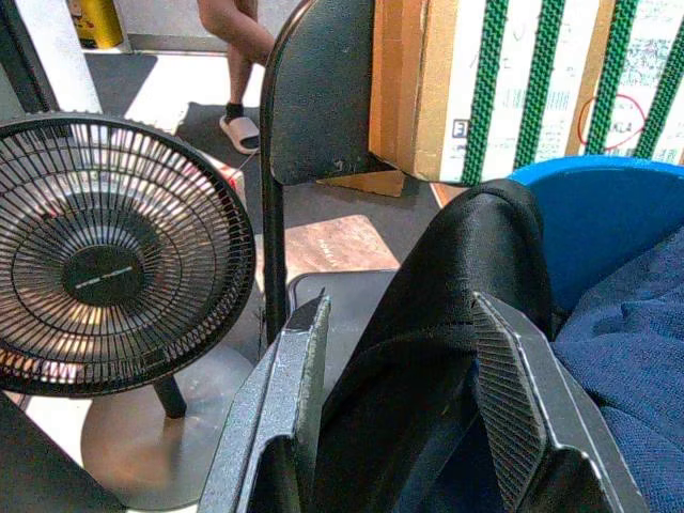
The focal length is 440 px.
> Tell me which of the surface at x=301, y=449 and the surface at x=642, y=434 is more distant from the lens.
The surface at x=642, y=434
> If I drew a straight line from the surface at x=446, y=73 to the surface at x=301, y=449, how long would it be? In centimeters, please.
27.3 centimetres
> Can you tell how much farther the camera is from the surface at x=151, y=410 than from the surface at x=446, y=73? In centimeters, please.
49.0 centimetres
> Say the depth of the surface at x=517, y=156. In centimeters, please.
32.0 centimetres
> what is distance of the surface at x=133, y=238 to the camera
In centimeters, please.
45.9 centimetres
